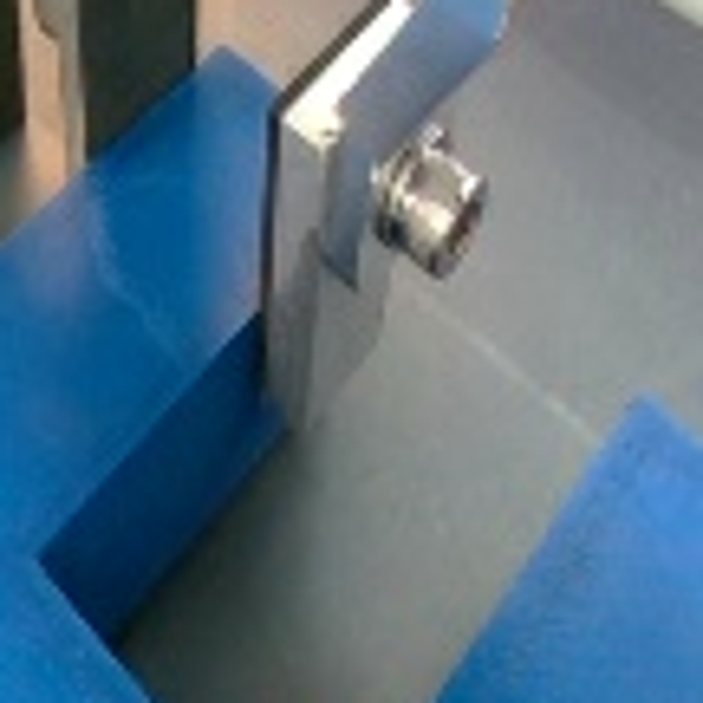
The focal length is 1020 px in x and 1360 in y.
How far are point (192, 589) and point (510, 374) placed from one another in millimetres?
64

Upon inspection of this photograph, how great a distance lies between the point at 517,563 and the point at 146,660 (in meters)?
0.058

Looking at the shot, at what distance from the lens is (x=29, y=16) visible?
0.664 ft

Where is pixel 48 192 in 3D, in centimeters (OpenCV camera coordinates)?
(-5.5, -2.2, 18.2)

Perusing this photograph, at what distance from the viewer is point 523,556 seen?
0.162m

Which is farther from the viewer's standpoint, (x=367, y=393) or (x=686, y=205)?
(x=686, y=205)

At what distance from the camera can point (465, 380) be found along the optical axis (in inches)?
7.04

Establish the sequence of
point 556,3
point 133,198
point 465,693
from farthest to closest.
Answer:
point 556,3 > point 133,198 > point 465,693

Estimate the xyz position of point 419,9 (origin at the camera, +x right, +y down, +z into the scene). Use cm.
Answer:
(0.7, -2.7, 11.5)

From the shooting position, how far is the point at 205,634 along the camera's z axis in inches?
5.77

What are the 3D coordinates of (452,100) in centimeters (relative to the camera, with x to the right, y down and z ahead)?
(1.9, -3.7, 21.2)

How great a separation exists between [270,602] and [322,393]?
0.028 metres

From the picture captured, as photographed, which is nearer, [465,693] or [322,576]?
[465,693]

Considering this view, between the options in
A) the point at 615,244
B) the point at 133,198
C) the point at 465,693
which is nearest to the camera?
the point at 465,693

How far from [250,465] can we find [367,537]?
0.021 meters

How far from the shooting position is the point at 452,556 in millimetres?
162

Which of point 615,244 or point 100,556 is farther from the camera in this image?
point 615,244

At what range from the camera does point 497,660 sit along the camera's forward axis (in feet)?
0.376

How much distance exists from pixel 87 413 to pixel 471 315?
84 mm

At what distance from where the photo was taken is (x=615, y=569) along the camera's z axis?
0.403ft

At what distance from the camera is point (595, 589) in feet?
0.398

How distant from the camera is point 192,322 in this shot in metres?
0.131

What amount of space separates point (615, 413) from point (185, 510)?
0.079 meters
